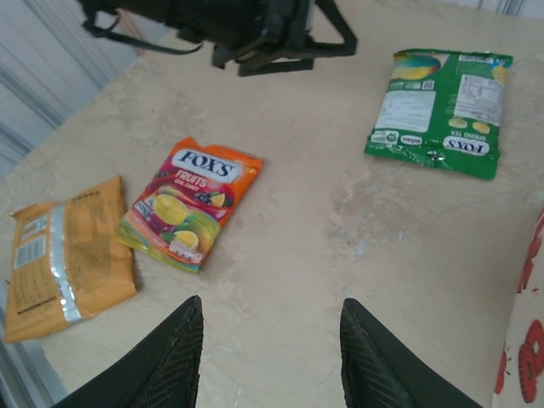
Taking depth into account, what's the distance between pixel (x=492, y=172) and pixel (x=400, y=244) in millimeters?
123mm
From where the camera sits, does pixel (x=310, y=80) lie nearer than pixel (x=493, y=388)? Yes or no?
No
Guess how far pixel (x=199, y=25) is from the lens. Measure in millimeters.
242mm
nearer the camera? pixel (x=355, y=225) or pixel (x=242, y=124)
Pixel (x=355, y=225)
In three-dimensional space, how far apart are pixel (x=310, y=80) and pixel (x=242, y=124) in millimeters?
119mm
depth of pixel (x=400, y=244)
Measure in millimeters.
338mm
